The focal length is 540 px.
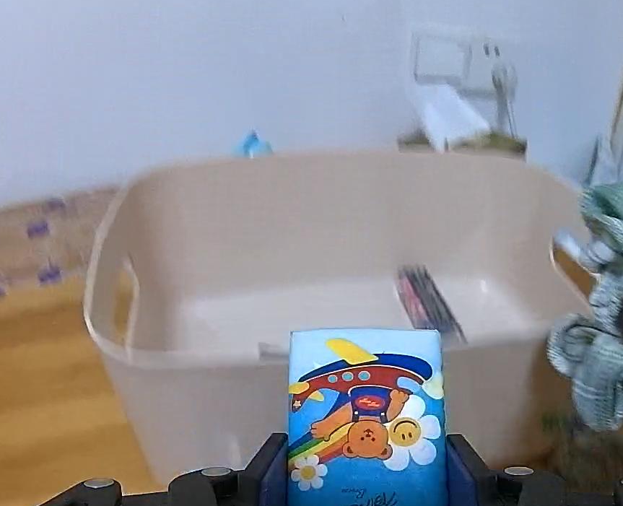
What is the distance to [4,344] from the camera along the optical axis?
0.378 metres

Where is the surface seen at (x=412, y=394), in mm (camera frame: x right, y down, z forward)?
(28, 39, 145)

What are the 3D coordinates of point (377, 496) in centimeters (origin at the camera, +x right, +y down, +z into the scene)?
(1.6, 6.2, 12.7)

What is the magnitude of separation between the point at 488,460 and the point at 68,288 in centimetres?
36.8

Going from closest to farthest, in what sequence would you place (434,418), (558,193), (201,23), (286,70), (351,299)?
(434,418), (558,193), (351,299), (201,23), (286,70)

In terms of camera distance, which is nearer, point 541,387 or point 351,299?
point 541,387

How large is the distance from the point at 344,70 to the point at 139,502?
0.619 metres

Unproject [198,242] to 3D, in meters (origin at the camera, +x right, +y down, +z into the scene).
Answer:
(-0.083, -0.009, 0.390)

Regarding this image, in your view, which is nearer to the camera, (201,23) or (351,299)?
(351,299)

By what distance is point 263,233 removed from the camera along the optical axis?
15.59 inches

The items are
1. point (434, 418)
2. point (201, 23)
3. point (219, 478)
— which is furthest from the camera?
point (201, 23)

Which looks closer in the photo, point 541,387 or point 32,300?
point 541,387

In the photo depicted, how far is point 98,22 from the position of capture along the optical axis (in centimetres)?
53.1

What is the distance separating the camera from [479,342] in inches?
8.10

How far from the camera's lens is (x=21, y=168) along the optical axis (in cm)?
58.4

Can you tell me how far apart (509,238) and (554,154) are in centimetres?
47.3

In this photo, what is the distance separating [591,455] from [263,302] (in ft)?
0.862

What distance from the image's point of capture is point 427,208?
0.405m

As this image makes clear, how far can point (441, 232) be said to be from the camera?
41.6 centimetres

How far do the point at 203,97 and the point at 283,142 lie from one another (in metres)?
0.117

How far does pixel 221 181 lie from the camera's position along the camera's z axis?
1.219 ft

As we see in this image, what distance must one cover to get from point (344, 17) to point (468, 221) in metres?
0.336

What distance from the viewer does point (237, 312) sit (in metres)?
0.410
